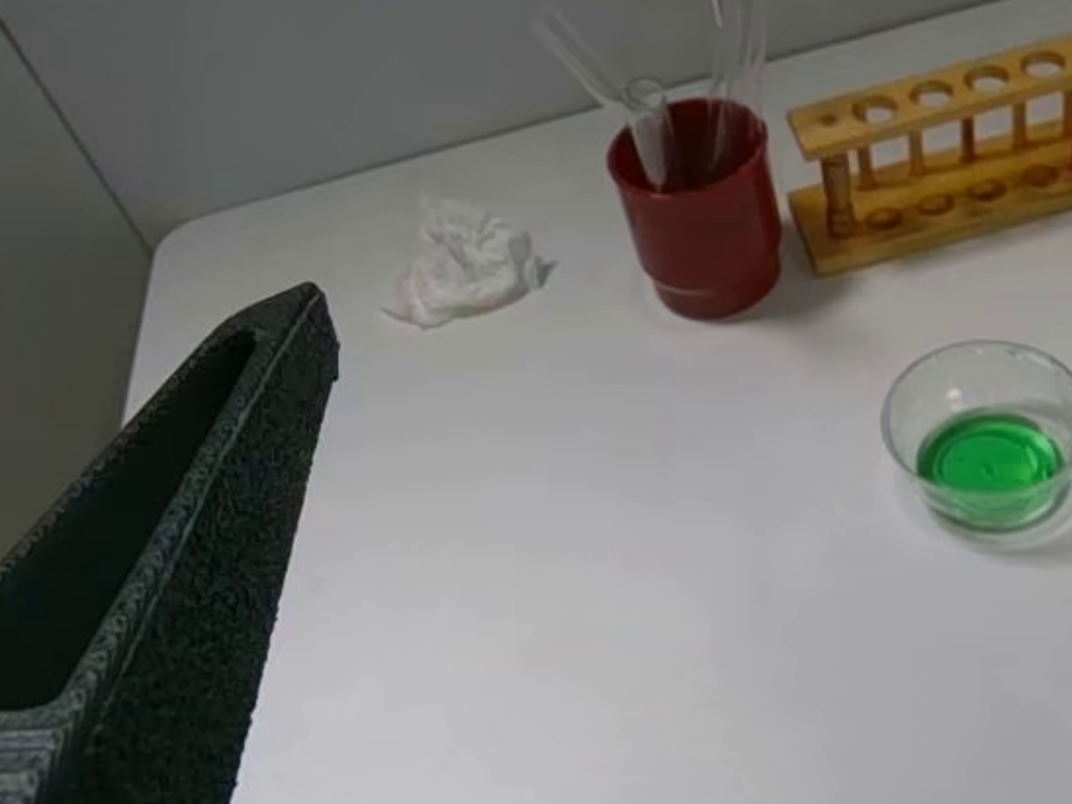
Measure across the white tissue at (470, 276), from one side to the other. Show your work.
Actual size ≈ 6.0 cm
Edges: (455, 317), (493, 216)
Size in the image = √((493 − 455)² + (317 − 216)²) = 108 px
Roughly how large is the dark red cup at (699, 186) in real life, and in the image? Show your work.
Actual size ≈ 11.2 cm
Edges: (672, 104), (740, 310)
Size in the image = √((740 − 672)² + (310 − 104)²) = 217 px
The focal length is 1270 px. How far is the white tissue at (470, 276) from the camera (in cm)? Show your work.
Depth = focal length × actual size / size in the image = 1270 × 6.0 / 108 = 70.6 cm
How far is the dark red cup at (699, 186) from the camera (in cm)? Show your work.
Depth = focal length × actual size / size in the image = 1270 × 11.2 / 217 = 65.5 cm
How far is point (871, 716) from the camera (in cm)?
49.2
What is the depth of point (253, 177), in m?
0.82
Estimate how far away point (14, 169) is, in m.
0.79
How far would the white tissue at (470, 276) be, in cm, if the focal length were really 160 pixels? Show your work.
Depth = focal length × actual size / size in the image = 160 × 6.0 / 108 = 8.9 cm
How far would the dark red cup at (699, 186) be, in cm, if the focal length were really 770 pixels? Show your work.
Depth = focal length × actual size / size in the image = 770 × 11.2 / 217 = 39.7 cm
